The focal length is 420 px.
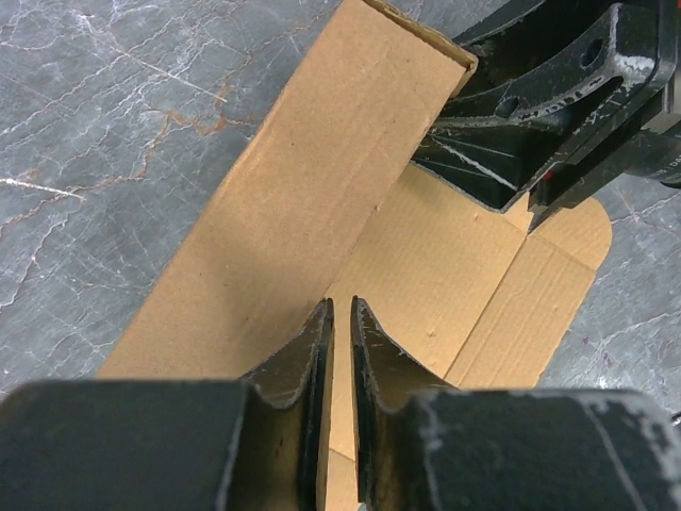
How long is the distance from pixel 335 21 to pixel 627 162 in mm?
113

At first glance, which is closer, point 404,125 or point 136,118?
point 404,125

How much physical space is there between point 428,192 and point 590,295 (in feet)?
0.421

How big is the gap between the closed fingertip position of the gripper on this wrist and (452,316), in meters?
0.119

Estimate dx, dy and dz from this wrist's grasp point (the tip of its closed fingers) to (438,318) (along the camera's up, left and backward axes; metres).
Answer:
(-0.017, -0.056, -0.097)

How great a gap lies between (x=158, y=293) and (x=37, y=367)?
0.130 meters

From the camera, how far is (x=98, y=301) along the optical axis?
0.710ft

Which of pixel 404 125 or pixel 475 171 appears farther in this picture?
pixel 475 171

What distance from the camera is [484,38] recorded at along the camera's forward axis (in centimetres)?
16.9

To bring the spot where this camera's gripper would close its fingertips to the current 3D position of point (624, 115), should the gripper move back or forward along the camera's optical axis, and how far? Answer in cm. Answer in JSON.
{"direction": "back", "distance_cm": 2.4}

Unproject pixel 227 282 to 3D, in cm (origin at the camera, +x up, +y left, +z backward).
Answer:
(-0.9, 4.0, -13.9)

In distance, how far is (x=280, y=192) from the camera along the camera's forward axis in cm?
14.0

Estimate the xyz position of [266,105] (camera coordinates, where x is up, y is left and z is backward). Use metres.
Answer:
(0.082, 0.044, -0.227)

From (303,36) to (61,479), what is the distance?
242 mm

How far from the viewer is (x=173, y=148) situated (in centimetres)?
22.0

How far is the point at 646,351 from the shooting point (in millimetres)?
276

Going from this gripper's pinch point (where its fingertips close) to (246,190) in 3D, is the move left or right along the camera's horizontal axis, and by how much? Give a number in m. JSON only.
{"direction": "left", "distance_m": 0.031}

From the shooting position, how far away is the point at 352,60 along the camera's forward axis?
0.470 ft

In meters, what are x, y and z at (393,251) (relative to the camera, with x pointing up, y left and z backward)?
(0.003, -0.026, -0.240)

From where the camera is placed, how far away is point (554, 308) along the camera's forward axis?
0.259m

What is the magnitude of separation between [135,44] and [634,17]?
0.718ft

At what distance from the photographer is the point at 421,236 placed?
0.243 metres

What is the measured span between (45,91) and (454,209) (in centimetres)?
22.6

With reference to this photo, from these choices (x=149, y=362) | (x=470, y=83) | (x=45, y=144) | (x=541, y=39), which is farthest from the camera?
(x=45, y=144)

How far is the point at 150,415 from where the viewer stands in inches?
1.27

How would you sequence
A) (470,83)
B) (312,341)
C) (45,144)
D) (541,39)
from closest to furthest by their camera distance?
(312,341) < (541,39) < (470,83) < (45,144)

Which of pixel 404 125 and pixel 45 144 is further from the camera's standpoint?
pixel 45 144
